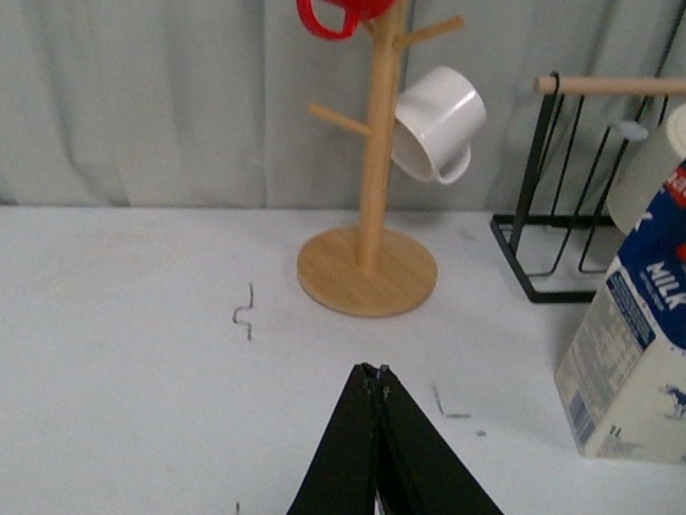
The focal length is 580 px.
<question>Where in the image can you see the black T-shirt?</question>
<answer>This image doesn't seem to have a black T-shirt in it.</answer>
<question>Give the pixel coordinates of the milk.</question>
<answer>(683, 310)</answer>
